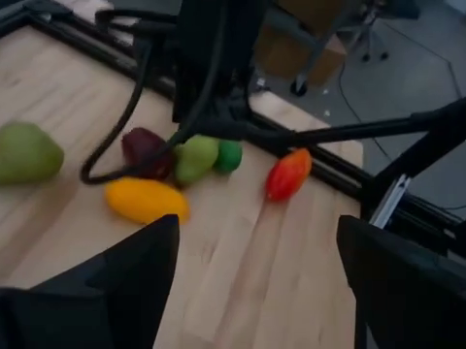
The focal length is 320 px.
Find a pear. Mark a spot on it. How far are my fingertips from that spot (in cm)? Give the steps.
Where the fingertips would meet: at (263, 232), depth: about 11.0 cm
Pear: at (23, 160), depth: about 36.7 cm
Ahead = object depth - fingertip depth = 36.7 - 11.0 = 25.7 cm
Right of the fingertips: about -25.8 cm
Down from the fingertips: about -3.9 cm
Total distance = sqrt(ahead^2 + right^2 + down^2) = sqrt(25.7^2 + (-25.8)^2 + (-3.9)^2) = 36.6 cm
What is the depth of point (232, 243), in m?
0.47
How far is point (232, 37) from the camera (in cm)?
23.3
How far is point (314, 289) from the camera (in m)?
0.48
